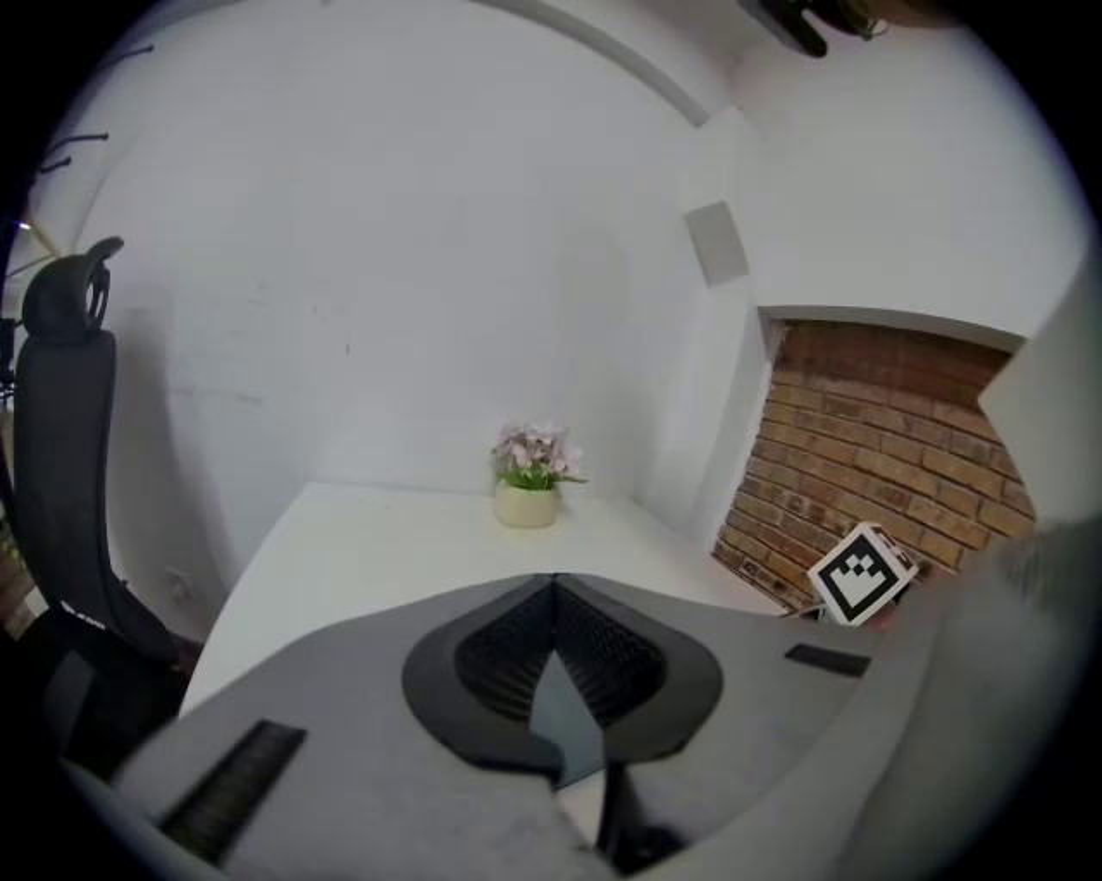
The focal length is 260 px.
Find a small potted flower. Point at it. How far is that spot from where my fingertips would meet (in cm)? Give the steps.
Where the fingertips would meet: at (571, 559), depth ≈ 11.0 cm
Small potted flower: at (534, 460), depth ≈ 45.3 cm
Forward = object depth - fingertip depth = 45.3 - 11.0 = 34.3 cm
Right of the fingertips ≈ -4.1 cm
Down from the fingertips ≈ -1.8 cm
Total distance = sqrt(forward^2 + right^2 + down^2) = sqrt(34.3^2 + (-4.1)^2 + (-1.8)^2) = 34.6 cm
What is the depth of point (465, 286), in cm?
44.3
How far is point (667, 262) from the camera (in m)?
0.612
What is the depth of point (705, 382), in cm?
69.3
